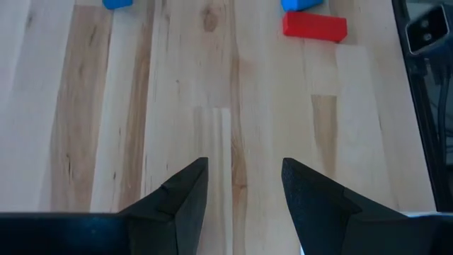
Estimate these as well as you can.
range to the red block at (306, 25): 27.3 cm
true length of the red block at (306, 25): 7.9 cm
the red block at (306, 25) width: 2.8 cm
